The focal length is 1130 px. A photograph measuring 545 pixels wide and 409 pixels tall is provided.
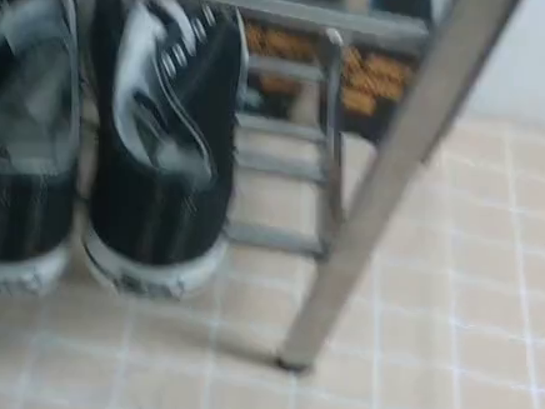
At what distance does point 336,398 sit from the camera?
2.037 feet

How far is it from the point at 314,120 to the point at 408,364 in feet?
0.542

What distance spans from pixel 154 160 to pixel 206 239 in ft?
0.152

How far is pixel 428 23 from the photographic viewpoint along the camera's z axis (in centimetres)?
50.0

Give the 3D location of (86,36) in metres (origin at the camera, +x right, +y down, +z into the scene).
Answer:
(-0.093, -0.084, 0.570)

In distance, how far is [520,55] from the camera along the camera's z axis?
81.7 centimetres

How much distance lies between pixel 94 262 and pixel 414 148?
156mm

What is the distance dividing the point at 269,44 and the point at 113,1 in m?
0.165

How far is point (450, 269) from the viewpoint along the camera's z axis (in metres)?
0.721

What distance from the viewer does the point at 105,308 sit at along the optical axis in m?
0.626

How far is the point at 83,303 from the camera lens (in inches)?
24.54

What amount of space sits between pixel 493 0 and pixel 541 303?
321 millimetres

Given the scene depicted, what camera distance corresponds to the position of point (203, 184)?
495mm

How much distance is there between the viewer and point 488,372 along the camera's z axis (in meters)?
0.665

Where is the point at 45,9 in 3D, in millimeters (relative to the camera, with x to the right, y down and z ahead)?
(-107, -92, 537)

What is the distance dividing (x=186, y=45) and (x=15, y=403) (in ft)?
0.652

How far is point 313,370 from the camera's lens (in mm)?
630

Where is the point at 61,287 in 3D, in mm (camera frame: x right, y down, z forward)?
(-118, 46, 628)
